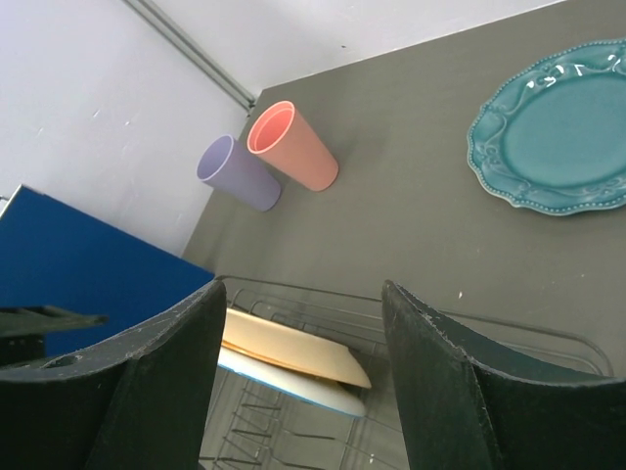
Across the image, toward the salmon-pink cup at (300, 154), which way does the plate at (546, 141) need to go? Left or right? Answer in JSON.
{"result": "left"}

If the gripper travels 0.2m the way it's pointing, do its fingertips stop short of the point level with the salmon-pink cup at (300, 154)? Answer in JSON.
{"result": true}

fingertips short of the plate at (546, 141) after moving the gripper 0.1m forward? Answer in JSON.
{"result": true}

